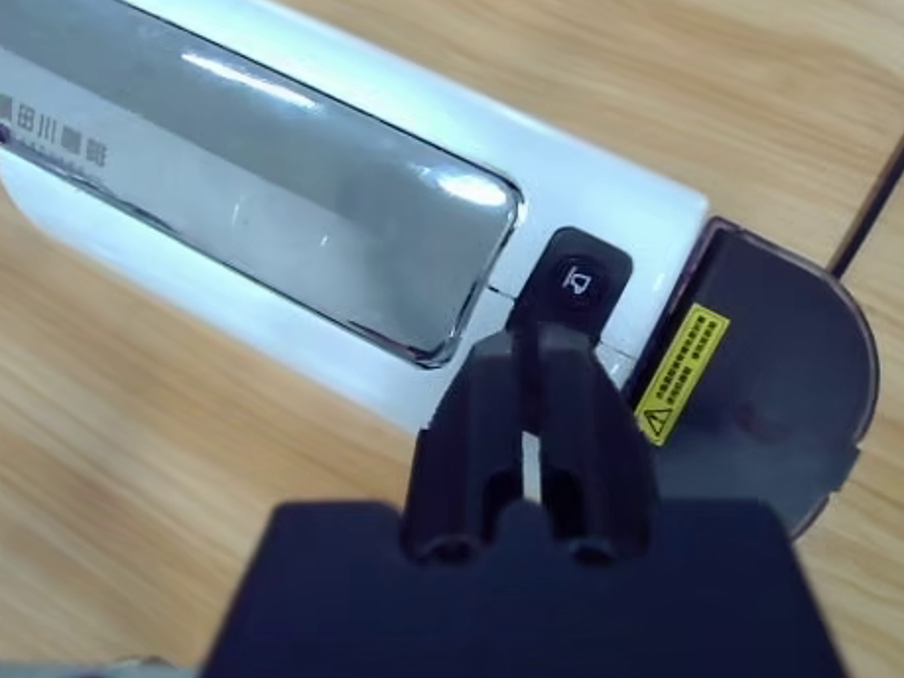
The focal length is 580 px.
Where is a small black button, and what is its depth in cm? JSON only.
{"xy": [574, 288], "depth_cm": 13.7}
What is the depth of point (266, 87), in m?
0.150
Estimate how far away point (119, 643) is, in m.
0.409
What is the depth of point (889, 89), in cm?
33.0
